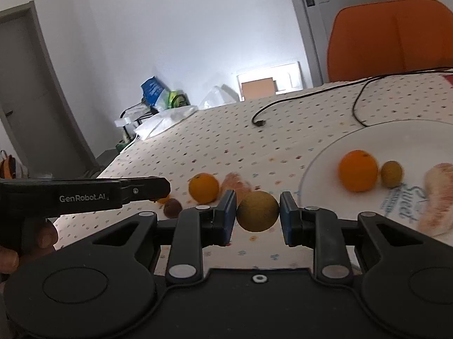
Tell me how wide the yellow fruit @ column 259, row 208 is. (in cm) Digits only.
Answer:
1.9
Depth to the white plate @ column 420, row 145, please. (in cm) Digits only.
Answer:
25.4
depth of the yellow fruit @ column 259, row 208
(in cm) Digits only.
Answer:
12.1
